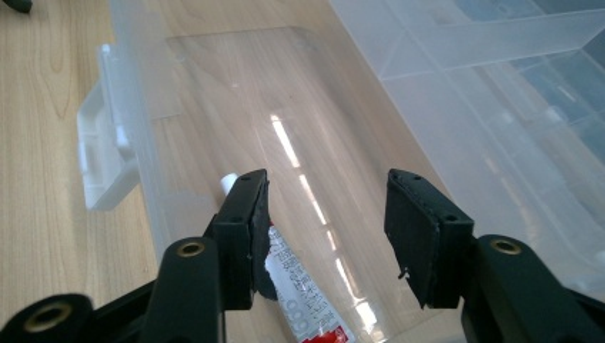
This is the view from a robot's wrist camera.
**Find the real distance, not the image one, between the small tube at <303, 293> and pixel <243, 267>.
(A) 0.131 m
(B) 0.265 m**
(A)

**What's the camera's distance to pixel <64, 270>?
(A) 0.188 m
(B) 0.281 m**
(A)

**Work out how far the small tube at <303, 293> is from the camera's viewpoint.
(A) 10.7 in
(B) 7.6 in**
(B)

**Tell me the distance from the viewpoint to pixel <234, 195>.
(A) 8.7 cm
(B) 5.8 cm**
(A)

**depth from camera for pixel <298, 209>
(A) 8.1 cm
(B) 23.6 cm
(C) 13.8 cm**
(B)

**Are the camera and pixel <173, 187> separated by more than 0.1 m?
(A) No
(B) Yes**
(B)

